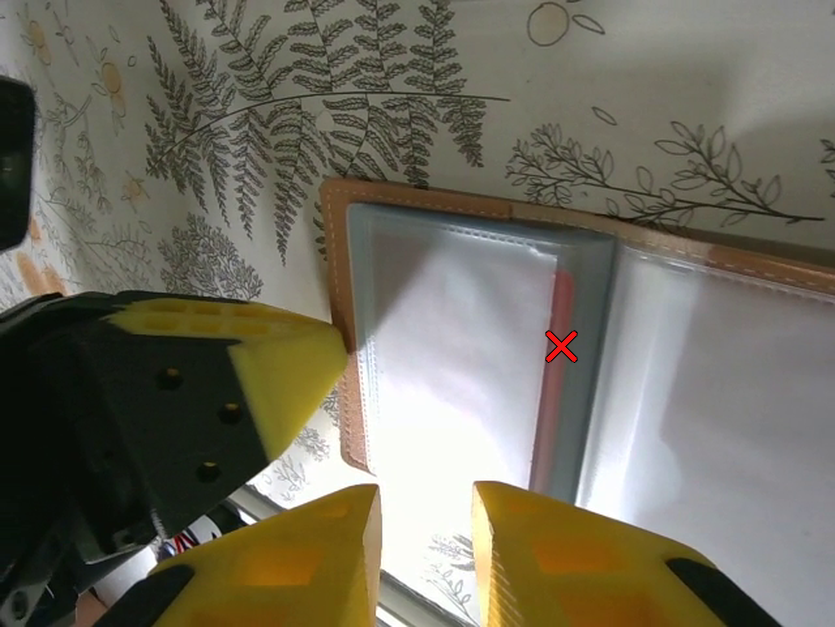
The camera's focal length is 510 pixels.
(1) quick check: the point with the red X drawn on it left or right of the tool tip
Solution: right
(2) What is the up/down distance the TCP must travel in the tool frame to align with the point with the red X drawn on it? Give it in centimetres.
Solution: up 1.8
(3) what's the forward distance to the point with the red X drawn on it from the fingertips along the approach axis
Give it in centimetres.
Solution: 2.8
